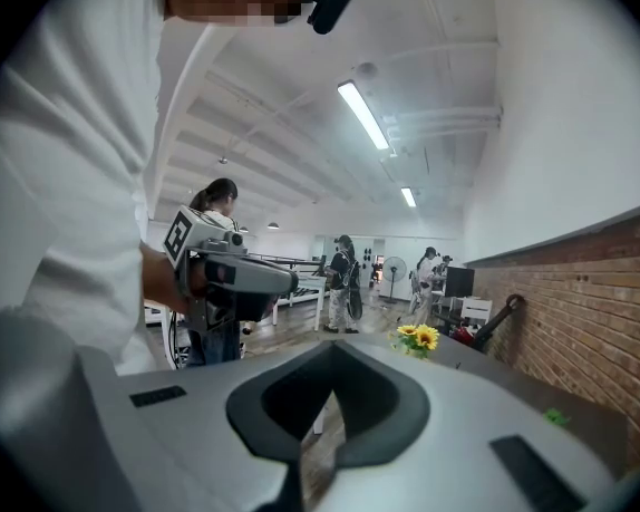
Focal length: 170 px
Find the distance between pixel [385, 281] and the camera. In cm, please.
533.8 cm.

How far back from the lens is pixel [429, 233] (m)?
I'd estimate 4.648 m.

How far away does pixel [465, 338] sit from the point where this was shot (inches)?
49.8 in, roughly.

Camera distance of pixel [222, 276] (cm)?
17.8 cm or so.

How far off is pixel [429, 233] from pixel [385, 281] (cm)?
Around 213.1 cm, point to point.

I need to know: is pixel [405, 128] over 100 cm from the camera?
Yes

